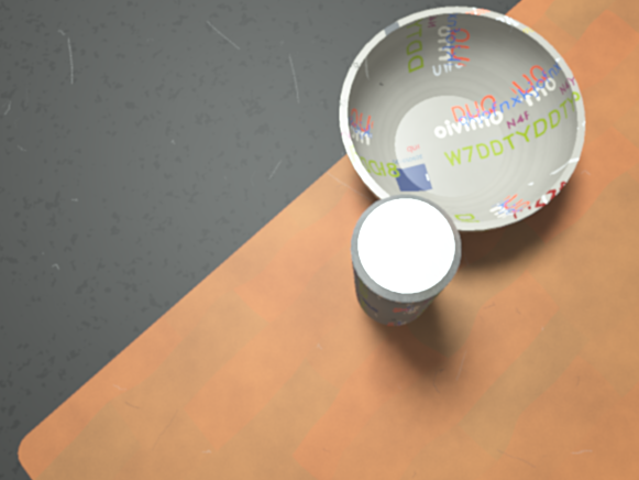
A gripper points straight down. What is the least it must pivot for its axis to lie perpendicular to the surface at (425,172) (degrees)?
0
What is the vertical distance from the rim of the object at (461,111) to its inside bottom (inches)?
2.2
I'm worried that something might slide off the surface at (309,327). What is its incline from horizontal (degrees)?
0
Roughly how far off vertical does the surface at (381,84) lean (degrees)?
36
